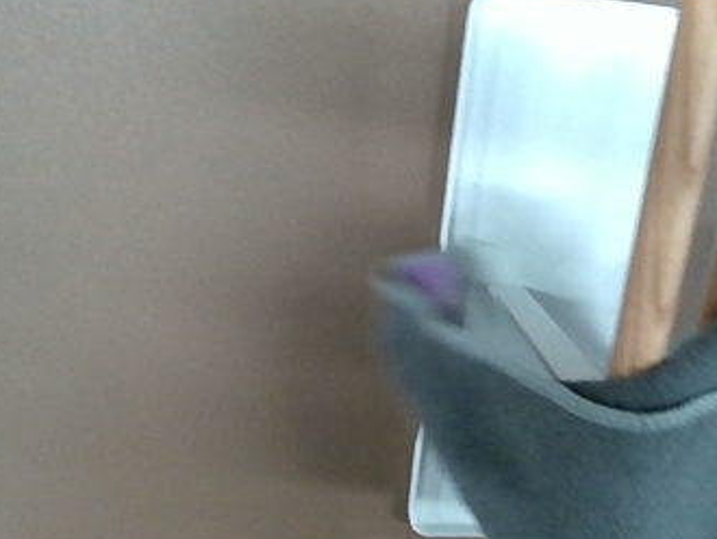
(1) depth of the towel seen at (624, 477)
Reply in plain English.
Solution: The camera is separated from the towel seen at (624, 477) by 23.9 cm.
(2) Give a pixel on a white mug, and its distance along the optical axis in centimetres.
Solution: I don't see the white mug anywhere in the frame.
